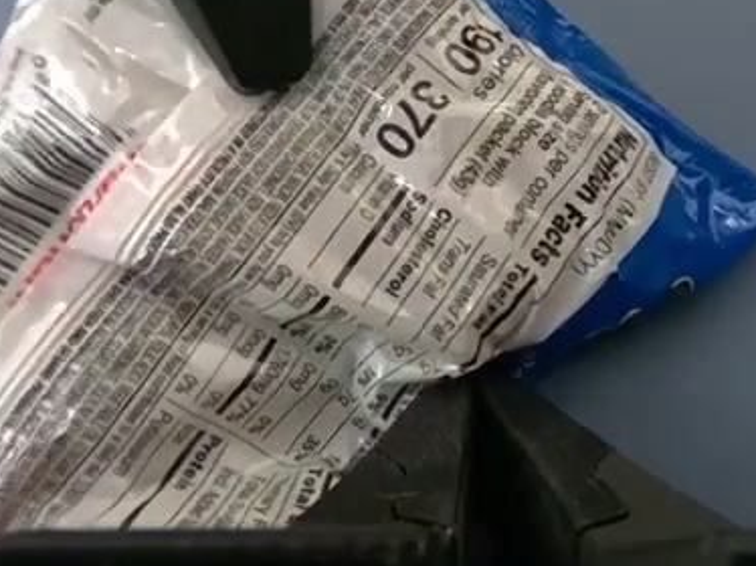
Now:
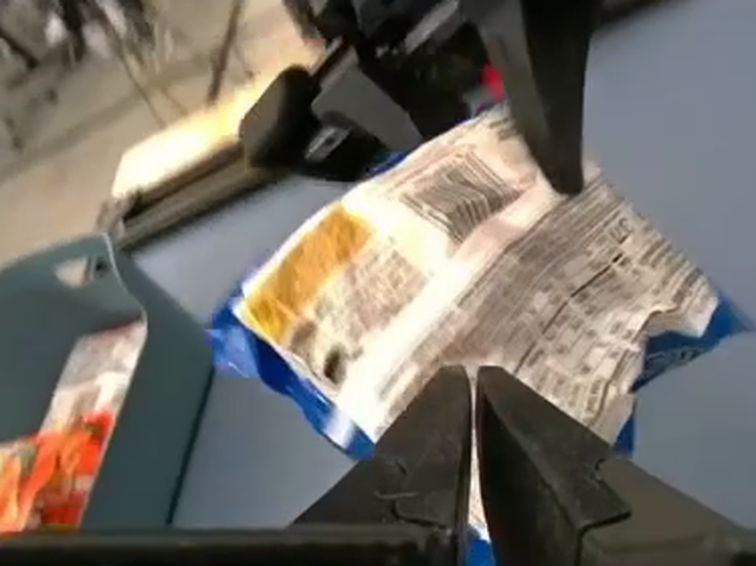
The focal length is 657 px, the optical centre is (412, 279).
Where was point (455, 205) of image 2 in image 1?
moved
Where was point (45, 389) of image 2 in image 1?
out of view
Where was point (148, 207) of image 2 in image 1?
out of view
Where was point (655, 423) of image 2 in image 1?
hidden
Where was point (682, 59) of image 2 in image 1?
out of view
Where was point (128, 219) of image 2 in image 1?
out of view
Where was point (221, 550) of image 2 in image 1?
on the gripper
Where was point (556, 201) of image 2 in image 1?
moved
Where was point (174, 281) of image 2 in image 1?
out of view
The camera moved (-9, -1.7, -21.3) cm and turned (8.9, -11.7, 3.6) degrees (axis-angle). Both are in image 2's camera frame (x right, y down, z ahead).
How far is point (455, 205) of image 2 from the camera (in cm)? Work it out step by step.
Same point in image 1: it moved, so can't triangulate
Depth by eye ≈ 17.5 cm
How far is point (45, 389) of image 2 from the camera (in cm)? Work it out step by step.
Same point in image 1: out of view, so can't triangulate
Depth by eye ≈ 53.9 cm
